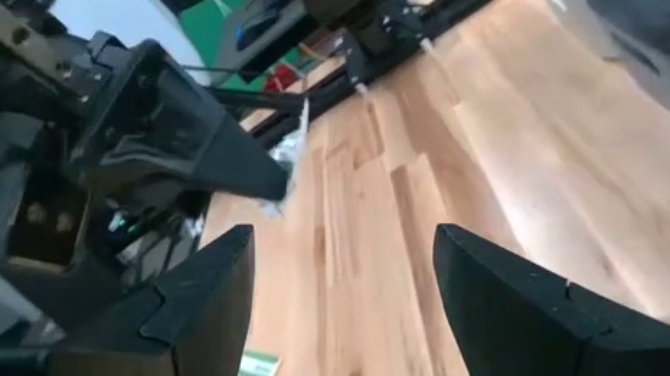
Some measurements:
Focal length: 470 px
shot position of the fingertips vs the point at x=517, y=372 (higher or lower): higher
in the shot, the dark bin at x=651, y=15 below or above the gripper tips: above
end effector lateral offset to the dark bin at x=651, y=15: 26 centimeters right
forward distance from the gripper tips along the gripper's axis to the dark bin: 28 centimeters
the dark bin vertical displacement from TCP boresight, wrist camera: 4 centimeters up
